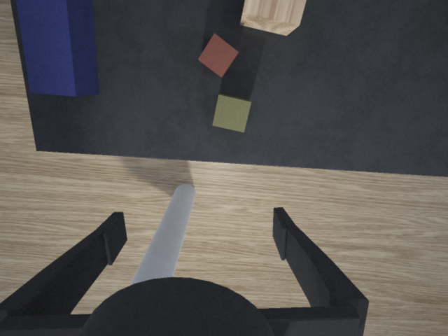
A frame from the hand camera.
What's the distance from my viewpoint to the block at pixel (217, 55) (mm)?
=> ~255 mm.
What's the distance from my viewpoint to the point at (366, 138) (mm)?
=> ~309 mm.
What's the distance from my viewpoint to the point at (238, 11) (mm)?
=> ~268 mm.
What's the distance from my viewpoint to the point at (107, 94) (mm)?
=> ~296 mm.
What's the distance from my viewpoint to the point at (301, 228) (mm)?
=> ~1151 mm.
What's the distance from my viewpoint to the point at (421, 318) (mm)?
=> ~1309 mm.
